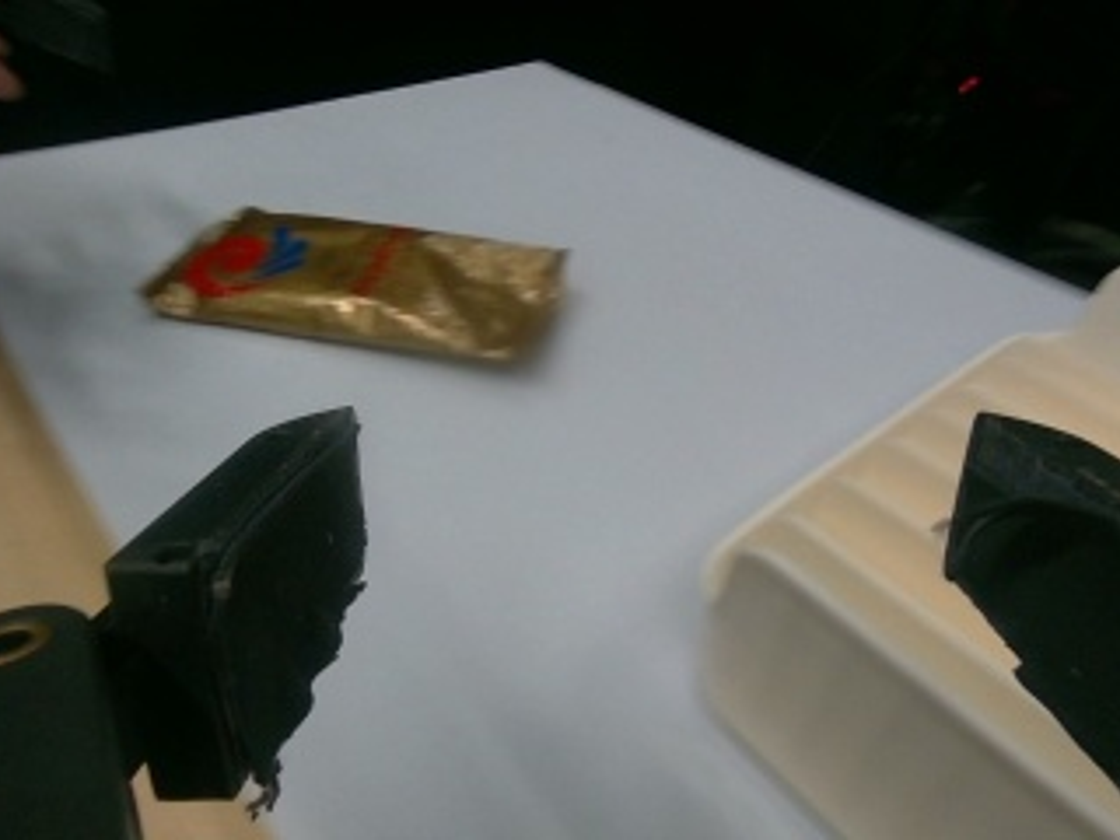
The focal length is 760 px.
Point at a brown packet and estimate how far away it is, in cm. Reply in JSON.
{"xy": [278, 271], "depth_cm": 37.8}
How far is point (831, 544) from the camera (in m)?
0.210
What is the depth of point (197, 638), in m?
0.065
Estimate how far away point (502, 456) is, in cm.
31.6
